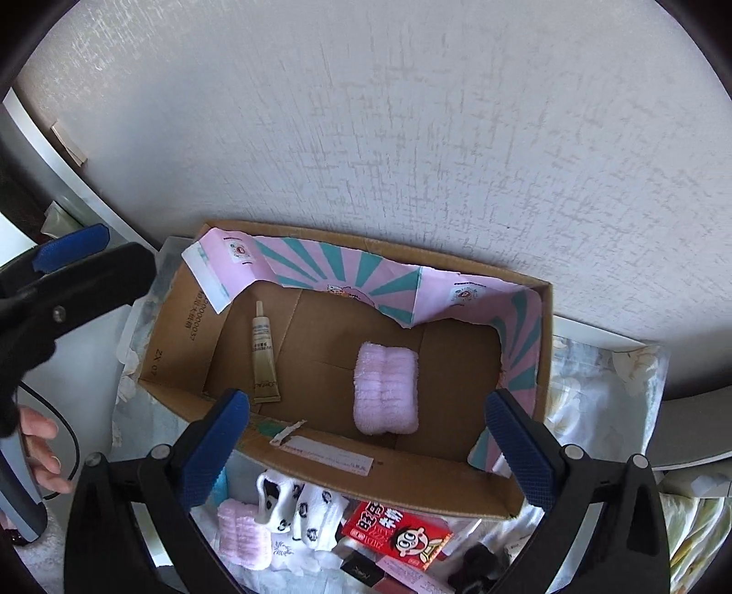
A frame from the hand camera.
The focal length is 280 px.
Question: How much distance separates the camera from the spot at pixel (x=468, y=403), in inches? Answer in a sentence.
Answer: The range from the camera to the spot at pixel (x=468, y=403) is 9.5in.

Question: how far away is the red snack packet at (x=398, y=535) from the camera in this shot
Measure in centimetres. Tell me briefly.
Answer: The red snack packet at (x=398, y=535) sits 18.0cm from the camera.

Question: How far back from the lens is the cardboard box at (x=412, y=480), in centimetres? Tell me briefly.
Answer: The cardboard box at (x=412, y=480) is at a depth of 16.7cm.

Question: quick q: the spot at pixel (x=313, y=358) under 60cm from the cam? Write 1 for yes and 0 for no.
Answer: 1

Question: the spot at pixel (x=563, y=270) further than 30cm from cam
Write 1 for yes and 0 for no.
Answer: 0

